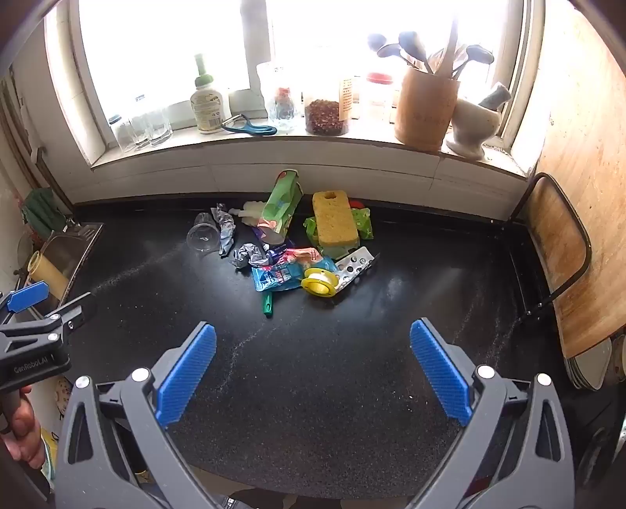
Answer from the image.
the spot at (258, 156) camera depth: 16 inches
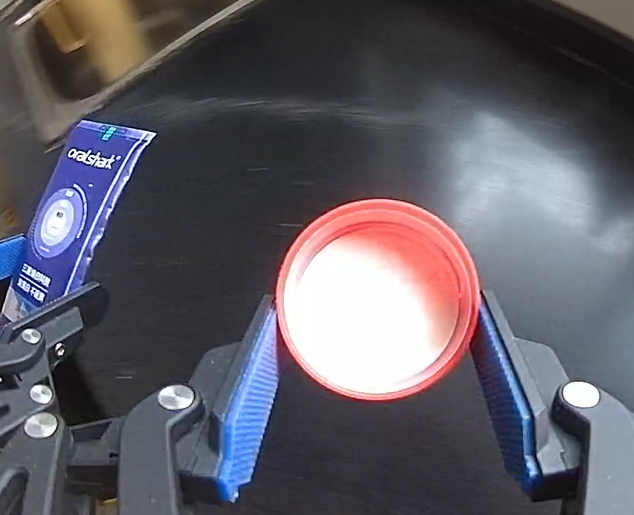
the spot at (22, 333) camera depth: 5 inches
